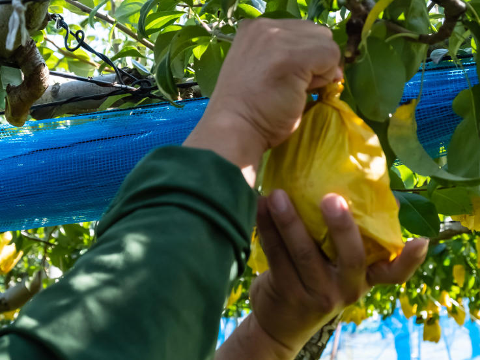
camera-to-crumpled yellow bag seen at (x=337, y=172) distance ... 77.5 centimetres.
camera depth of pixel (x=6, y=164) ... 148.0 centimetres.
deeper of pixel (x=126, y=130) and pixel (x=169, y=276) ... Pixel (x=126, y=130).
